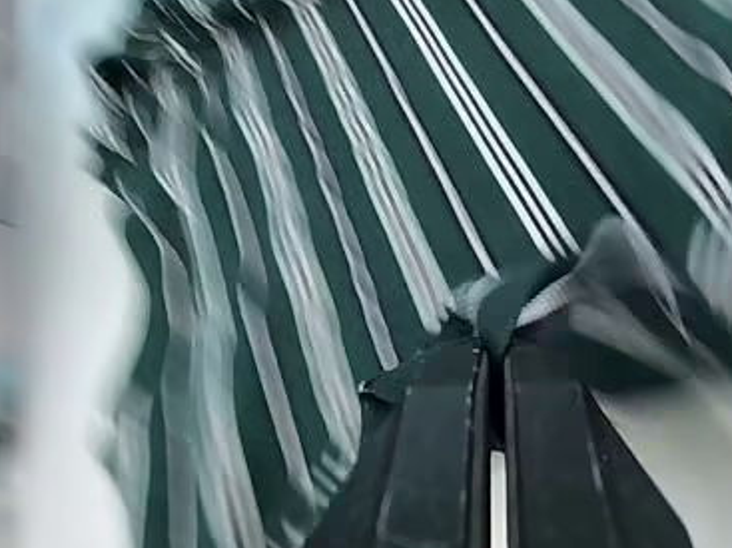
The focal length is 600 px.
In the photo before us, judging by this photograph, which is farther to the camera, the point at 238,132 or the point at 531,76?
the point at 238,132

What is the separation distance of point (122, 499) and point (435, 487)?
200mm

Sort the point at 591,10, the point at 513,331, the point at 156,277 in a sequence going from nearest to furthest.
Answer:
the point at 513,331, the point at 591,10, the point at 156,277

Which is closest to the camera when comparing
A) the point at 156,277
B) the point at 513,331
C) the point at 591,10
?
the point at 513,331

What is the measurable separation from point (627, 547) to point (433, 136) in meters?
0.181

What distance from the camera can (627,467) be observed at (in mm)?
61

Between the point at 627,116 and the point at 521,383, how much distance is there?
0.421 feet

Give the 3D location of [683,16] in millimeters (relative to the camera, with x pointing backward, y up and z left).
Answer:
(-177, 77, -95)

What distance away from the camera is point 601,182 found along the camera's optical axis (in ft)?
0.549

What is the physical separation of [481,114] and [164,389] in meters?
0.153

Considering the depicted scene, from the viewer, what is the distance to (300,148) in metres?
0.262

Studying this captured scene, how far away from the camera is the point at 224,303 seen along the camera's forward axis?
24.4 centimetres

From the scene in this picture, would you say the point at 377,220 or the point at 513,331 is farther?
the point at 377,220

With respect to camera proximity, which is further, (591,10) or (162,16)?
(162,16)

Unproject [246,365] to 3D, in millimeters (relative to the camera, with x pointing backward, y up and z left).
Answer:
(-221, -33, 41)

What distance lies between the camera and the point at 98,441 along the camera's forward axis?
0.253 m

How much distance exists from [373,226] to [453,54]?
71 mm

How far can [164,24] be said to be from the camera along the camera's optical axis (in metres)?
0.357

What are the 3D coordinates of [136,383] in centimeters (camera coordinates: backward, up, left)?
(-25.4, -4.4, 8.8)

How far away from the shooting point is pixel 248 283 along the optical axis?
0.242 metres

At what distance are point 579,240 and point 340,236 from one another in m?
0.092

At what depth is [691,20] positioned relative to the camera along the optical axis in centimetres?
17.5

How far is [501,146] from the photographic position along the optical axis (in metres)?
0.197
